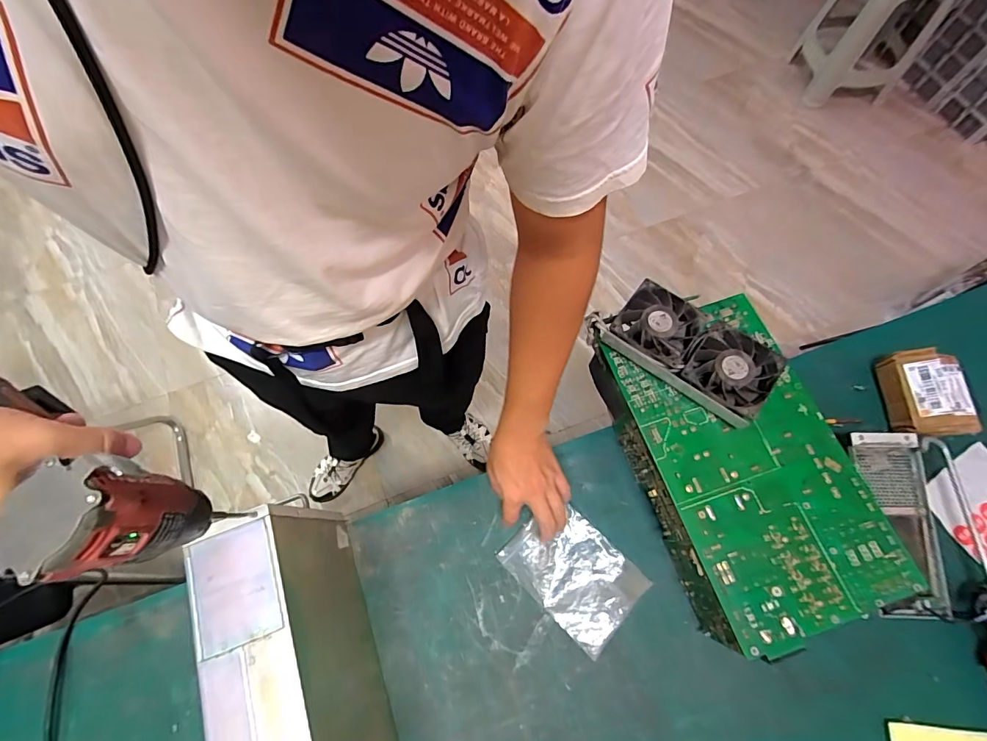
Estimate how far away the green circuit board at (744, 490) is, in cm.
55.8
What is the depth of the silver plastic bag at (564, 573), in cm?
57.3
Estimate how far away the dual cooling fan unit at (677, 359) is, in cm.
53.4
